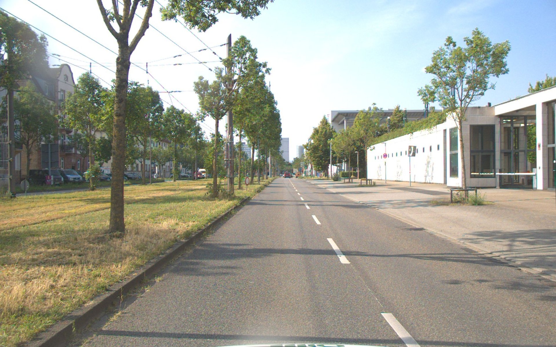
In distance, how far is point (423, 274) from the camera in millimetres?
7103

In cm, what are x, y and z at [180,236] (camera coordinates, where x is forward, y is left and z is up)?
(950, 207, -128)

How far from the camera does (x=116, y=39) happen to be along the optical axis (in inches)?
348

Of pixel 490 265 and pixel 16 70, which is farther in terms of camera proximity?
pixel 16 70

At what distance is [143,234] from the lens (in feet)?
29.4

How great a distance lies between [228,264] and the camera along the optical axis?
7.59 m

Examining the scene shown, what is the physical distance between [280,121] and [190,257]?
134 feet

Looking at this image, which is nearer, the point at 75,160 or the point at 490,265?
the point at 490,265

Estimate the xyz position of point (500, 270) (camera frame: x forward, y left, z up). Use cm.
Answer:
(755, -352, -154)

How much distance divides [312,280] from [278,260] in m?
1.51

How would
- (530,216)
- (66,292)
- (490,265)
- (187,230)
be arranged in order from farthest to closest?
(530,216) → (187,230) → (490,265) → (66,292)

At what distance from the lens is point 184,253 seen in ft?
27.8

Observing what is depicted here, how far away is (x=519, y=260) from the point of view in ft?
27.5

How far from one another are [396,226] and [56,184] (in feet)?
146

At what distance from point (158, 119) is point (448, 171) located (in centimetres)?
2977

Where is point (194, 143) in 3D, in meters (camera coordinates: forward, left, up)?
(72.13, 13.61, 3.97)

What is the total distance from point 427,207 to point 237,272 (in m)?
13.6

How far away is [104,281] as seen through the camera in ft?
18.3

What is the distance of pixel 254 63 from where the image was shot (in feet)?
70.6

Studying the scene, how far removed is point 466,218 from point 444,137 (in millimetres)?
31511

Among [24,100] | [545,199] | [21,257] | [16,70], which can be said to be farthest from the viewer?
[24,100]

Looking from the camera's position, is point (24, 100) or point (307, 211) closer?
point (307, 211)

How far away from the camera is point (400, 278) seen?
6.82 metres
